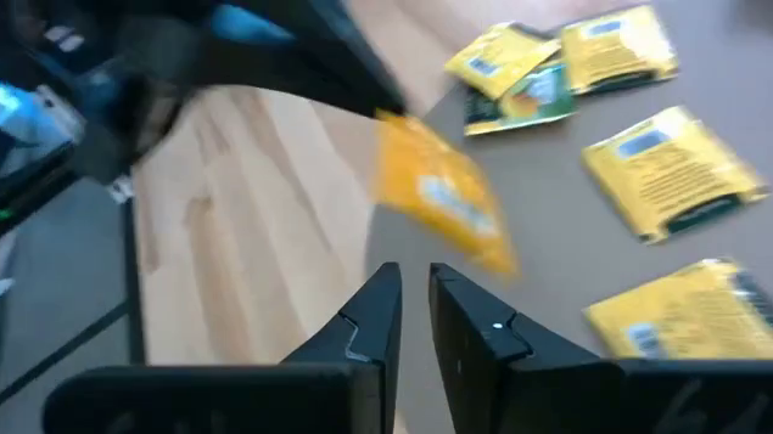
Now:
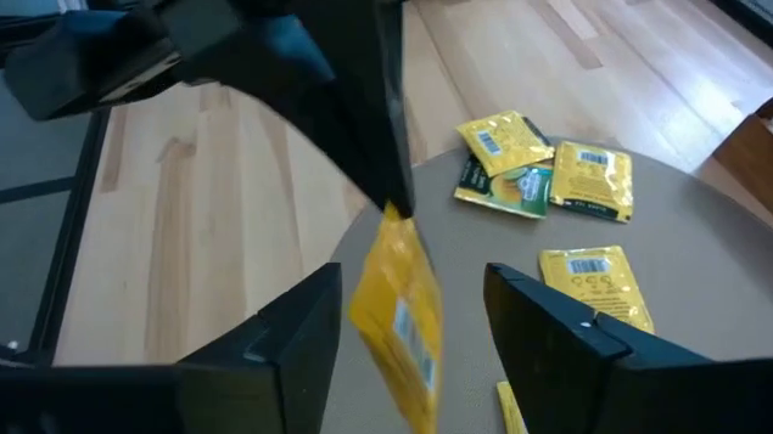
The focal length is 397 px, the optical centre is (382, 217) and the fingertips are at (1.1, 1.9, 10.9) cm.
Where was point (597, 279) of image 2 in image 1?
[660, 152]
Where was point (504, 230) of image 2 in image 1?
[533, 145]
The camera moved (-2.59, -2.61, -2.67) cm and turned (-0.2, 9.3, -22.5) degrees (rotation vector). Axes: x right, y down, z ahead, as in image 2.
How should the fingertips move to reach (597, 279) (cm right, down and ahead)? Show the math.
Same point in image 1: (660, 152)
Lens distortion: small
With the camera's turn undone = (660, 152) rotated by (0.2, -9.3, 22.5) degrees = (578, 246)
Shift in y = 246 - 279 = -33 px
Pixels from centre = 246 - 217 = 29 px
Depth = (focal length · move down - pixels from centre · move ahead) / shift = (397 · (-2.61) - 29 · (-2.67)) / (-33) = (-1036.17 - (-77.43)) / (-33) = -958.74 / (-33) = 29.1 cm
Right of the camera = (x - centre x) · depth / focal length = (597 - 382) · 29.1 / 397 = 15.8 cm
Down from the camera = (y - centre y) · depth / focal length = (279 - 217) · 29.1 / 397 = 4.5 cm
Offset = (right, down, depth) - fingertips = (15.8, 4.5, 29.1) - (1.1, 1.9, 10.9) = (14.7, 2.6, 18.2) cm
Between the fingers? no
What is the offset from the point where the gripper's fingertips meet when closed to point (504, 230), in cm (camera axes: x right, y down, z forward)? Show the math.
Same point in image 1: (533, 145)
Lens distortion: small
With the camera's turn undone = (533, 145) rotated by (0.2, -9.3, 22.5) degrees = (480, 195)
Shift in y = 195 - 230 = -35 px
Pixels from centre = 195 - 217 = -22 px
Depth = (focal length · move down - pixels from centre · move ahead) / shift = (397 · (-2.61) - (-22) · (-2.67)) / (-35) = (-1036.17 - 58.74) / (-35) = -1094.91 / (-35) = 31.3 cm
Right of the camera = (x - centre x) · depth / focal length = (504 - 382) · 31.3 / 397 = 9.6 cm
Down from the camera = (y - centre y) · depth / focal length = (230 - 217) · 31.3 / 397 = 1.0 cm
Offset = (right, down, depth) - fingertips = (9.6, 1.0, 31.3) - (1.1, 1.9, 10.9) = (8.5, -0.9, 20.4) cm
Between the fingers? no
